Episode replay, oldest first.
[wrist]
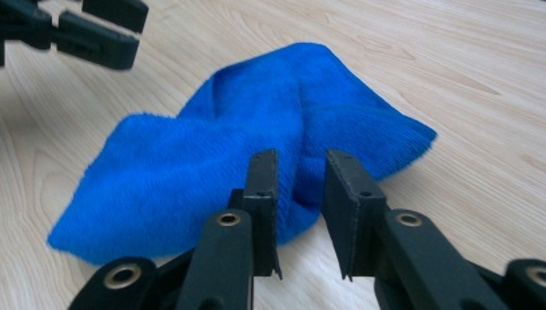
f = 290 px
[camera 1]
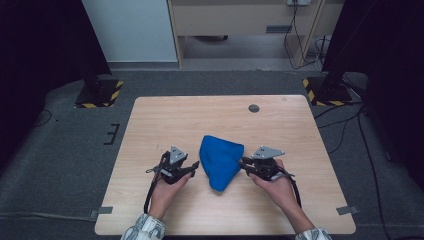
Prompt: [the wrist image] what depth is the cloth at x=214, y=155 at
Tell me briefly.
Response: 5.4 inches, roughly.

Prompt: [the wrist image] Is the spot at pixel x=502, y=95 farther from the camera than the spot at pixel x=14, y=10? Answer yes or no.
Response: Yes.

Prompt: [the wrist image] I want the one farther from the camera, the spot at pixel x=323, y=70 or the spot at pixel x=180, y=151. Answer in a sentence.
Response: The farther one is the spot at pixel x=323, y=70.

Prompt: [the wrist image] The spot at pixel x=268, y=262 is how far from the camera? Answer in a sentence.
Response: I'd say 3.1 inches.

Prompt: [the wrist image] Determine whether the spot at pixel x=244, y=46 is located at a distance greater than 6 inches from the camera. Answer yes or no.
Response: Yes.

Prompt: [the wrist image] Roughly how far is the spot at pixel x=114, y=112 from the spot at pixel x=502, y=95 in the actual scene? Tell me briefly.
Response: Around 12.1 inches.

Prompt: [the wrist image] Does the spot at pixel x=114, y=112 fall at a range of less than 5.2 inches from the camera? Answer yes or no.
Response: No.

